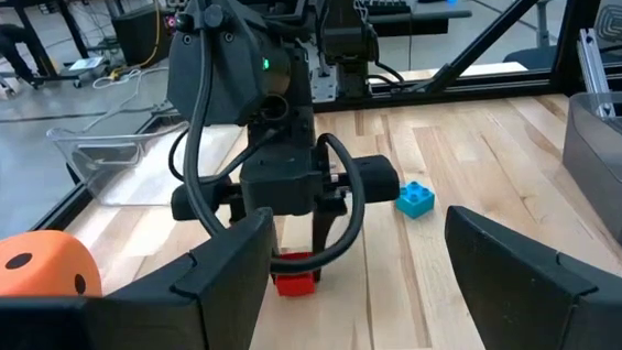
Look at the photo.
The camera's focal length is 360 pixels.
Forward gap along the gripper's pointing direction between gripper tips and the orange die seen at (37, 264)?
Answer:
126 mm
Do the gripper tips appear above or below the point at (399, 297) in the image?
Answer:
above
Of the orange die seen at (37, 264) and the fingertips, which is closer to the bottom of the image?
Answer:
the orange die seen at (37, 264)
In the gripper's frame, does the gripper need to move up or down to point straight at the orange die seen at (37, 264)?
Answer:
down
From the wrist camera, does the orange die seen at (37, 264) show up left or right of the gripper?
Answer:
left
